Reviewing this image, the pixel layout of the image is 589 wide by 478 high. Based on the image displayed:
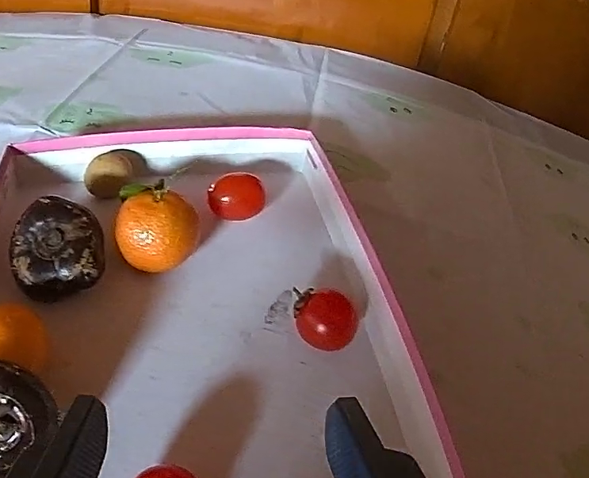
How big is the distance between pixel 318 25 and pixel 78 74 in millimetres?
263

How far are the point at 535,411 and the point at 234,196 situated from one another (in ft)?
0.670

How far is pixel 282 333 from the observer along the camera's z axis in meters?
0.228

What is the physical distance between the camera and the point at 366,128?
1.270 feet

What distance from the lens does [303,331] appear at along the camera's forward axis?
0.709 ft

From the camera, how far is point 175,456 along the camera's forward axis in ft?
0.574

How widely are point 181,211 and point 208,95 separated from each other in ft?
0.591

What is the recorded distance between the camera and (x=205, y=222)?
10.63 inches

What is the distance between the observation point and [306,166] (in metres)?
0.310

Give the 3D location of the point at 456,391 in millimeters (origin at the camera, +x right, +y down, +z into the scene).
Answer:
(84, 75, 230)

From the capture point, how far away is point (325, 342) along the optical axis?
214mm

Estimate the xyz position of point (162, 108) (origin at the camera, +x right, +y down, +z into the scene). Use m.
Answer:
(-0.097, -0.100, 0.351)

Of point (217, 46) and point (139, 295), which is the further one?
point (217, 46)

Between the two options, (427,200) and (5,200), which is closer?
(5,200)

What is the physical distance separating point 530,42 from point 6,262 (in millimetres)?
540

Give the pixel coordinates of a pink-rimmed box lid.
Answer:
(385,272)

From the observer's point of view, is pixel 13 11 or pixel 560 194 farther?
pixel 13 11

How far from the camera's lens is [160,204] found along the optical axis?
22.5cm
